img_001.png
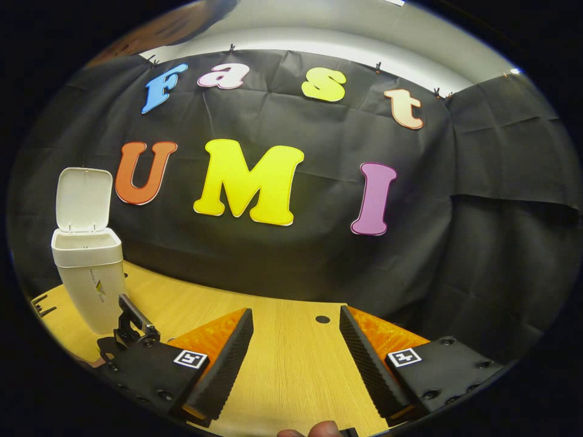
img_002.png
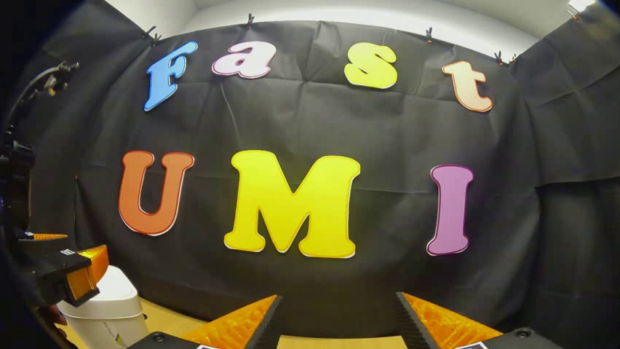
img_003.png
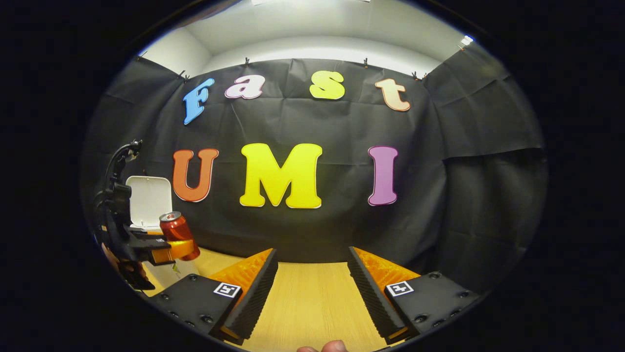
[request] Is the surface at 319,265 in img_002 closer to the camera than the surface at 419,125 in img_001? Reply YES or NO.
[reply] YES
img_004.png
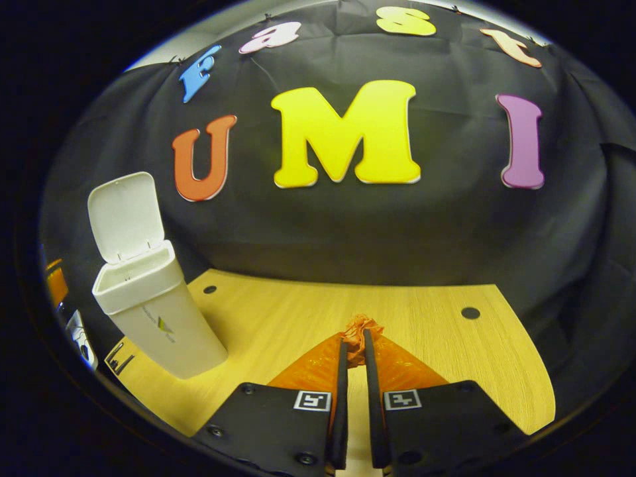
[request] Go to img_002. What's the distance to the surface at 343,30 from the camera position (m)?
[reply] about 0.836 metres
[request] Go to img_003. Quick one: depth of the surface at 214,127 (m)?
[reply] about 0.688 metres
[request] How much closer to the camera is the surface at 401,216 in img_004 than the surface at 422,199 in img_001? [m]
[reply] 0.247 metres
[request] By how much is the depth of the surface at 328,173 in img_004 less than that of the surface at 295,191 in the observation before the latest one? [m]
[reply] 0.174 metres
